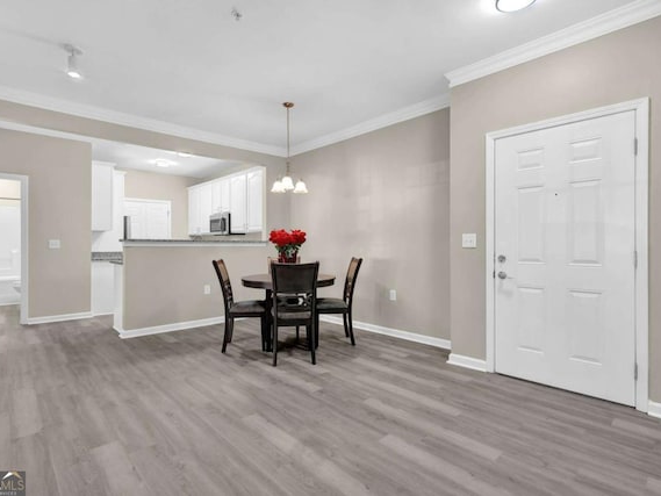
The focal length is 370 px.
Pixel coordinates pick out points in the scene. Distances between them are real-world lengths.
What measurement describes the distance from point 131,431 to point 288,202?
4.25m

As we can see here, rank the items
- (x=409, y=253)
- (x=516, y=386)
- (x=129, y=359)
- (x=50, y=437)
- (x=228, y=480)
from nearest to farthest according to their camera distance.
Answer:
1. (x=228, y=480)
2. (x=50, y=437)
3. (x=516, y=386)
4. (x=129, y=359)
5. (x=409, y=253)

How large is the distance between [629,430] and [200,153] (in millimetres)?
5013

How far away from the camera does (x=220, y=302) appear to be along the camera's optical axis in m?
5.09

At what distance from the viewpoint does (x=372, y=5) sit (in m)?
2.41

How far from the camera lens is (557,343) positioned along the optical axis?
275 cm

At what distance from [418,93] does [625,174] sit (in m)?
2.01

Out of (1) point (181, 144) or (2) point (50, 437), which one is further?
(1) point (181, 144)

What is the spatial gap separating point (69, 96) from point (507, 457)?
15.7 feet

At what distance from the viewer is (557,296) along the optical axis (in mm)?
2754

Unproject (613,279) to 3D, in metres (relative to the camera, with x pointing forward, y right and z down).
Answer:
(2.52, 1.89, 0.21)

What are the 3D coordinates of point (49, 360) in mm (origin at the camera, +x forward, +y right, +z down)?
(3314, -2558, 1025)

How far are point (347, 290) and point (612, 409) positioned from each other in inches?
96.4

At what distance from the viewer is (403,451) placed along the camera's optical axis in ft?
6.26

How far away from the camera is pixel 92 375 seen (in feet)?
9.66

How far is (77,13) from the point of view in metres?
2.45

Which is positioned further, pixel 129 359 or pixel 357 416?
pixel 129 359

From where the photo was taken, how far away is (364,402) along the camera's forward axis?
2503 mm

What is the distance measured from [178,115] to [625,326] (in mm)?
4641

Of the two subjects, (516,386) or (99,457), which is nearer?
(99,457)

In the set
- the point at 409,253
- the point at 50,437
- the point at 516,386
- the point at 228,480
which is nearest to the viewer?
the point at 228,480

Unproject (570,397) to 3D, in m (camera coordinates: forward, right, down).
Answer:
(2.60, 1.66, 1.04)

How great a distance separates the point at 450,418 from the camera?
2.27 m
